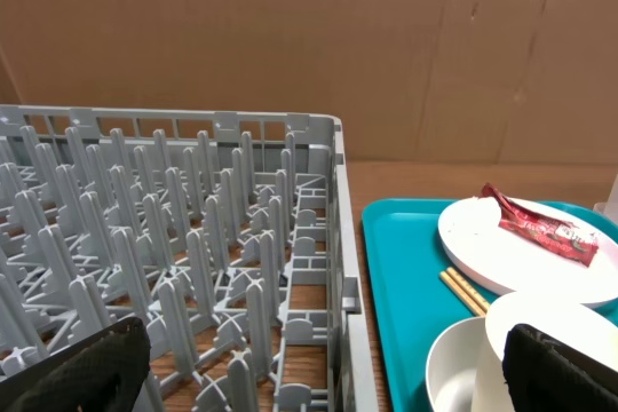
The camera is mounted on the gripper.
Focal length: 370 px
Were the red wrapper exchanged with an item placed at the very middle of the picture, in which direction, left or right, would the red wrapper be carried?
Left

Of the left or right border of the picture, which does the turquoise tray at [420, 308] sit nearer to?
Right

